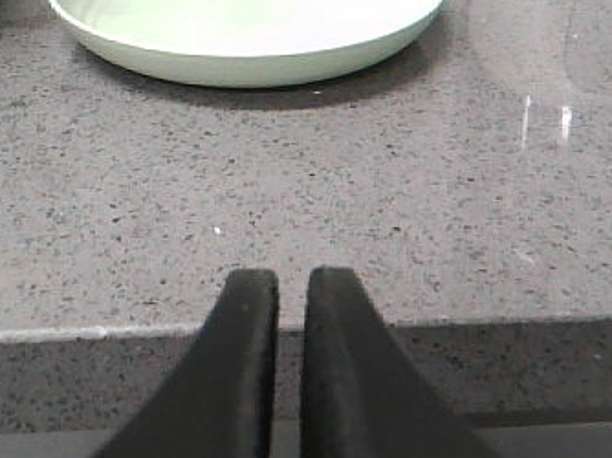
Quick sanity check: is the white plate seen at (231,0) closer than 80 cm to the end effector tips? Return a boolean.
True
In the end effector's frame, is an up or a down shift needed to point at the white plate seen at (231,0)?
Down
